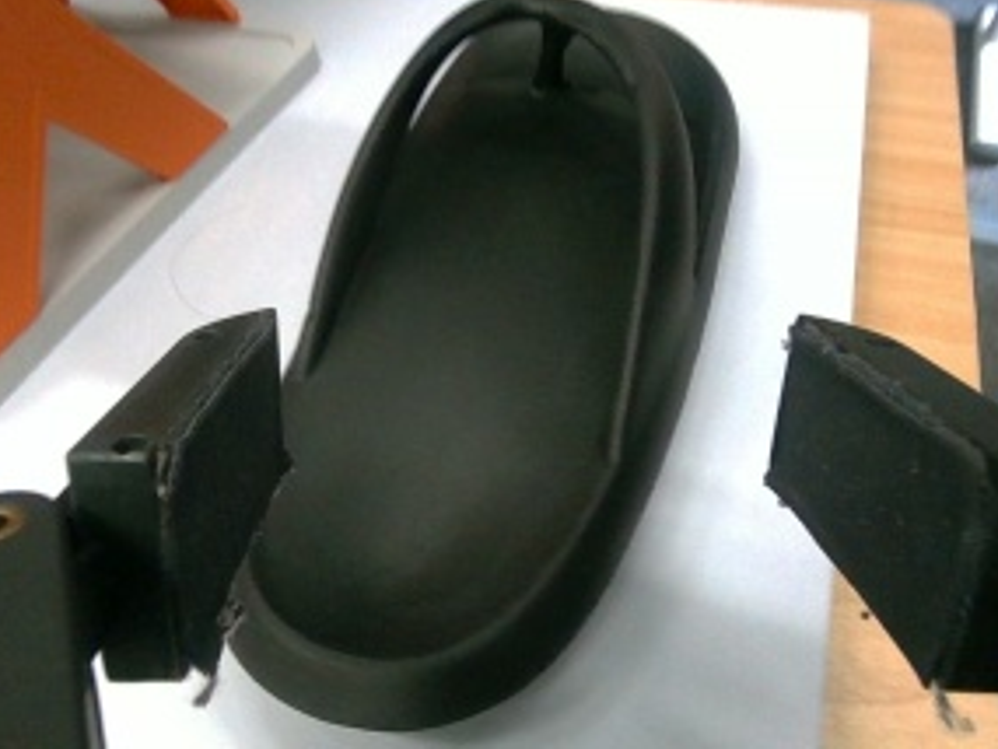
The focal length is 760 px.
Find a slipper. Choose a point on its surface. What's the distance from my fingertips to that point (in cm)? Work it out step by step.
Where the fingertips would meet: at (514, 372), depth: about 11.2 cm
Slipper: at (488, 376), depth: about 19.3 cm
Ahead = object depth - fingertip depth = 19.3 - 11.2 = 8.1 cm
Right of the fingertips: about 0.0 cm
Down from the fingertips: about 0.6 cm
Distance = sqrt(ahead^2 + right^2 + down^2) = sqrt(8.1^2 + 0.0^2 + 0.6^2) = 8.1 cm
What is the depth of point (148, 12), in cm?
38.4
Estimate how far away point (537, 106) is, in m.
0.281
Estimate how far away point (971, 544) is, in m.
0.067
